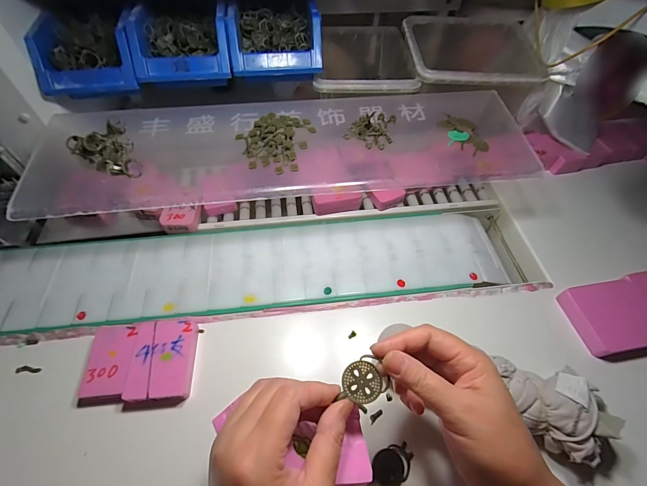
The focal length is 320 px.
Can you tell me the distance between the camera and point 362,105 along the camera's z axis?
0.45 meters

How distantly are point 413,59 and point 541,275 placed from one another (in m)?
0.36

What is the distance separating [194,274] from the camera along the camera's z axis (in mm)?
401

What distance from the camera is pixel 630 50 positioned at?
0.51m

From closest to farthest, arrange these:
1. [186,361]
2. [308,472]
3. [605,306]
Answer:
[308,472] → [186,361] → [605,306]

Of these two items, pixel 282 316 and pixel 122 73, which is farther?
pixel 122 73

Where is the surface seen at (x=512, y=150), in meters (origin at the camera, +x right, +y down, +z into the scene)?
(0.319, -0.157, 0.538)

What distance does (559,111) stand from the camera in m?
0.52

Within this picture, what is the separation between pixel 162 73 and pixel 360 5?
13.79 inches

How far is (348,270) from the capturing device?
409 millimetres

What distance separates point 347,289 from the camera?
39.4 centimetres

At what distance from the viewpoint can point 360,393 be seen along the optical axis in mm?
233

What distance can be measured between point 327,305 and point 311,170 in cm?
21.2

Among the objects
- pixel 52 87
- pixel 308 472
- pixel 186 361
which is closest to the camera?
pixel 308 472

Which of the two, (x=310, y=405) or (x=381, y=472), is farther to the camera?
(x=381, y=472)

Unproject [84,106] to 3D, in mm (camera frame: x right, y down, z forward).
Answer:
(-408, -233, 542)

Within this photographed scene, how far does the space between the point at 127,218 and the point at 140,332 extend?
0.636ft

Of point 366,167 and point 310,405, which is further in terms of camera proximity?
point 366,167

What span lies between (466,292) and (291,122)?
0.32 meters

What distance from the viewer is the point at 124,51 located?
1.358 feet

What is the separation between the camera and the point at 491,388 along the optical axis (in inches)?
8.59

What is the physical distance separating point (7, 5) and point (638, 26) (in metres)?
0.77

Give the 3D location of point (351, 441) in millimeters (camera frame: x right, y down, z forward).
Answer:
(21, 148, 238)
